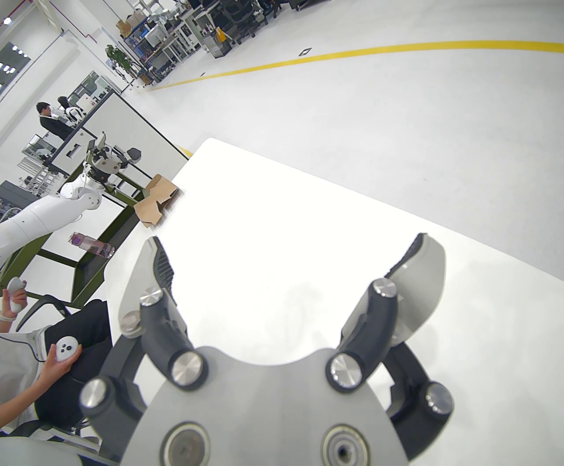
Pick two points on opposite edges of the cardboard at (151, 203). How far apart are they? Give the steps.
True size ≈ 15.1 cm
Edges: (141, 221), (167, 179)
Size in pixels = sqrt((167 - 141)^2 + (221 - 179)^2) = 49 px
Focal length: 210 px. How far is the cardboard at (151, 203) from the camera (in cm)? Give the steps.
Depth = focal length * true size / size in pixels = 210 * 15.1 / 49 = 64.7 cm
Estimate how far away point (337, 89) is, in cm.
156.0
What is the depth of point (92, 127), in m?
1.32
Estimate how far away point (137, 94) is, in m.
4.83
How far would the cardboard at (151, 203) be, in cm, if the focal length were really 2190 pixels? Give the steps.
Depth = focal length * true size / size in pixels = 2190 * 15.1 / 49 = 674.9 cm
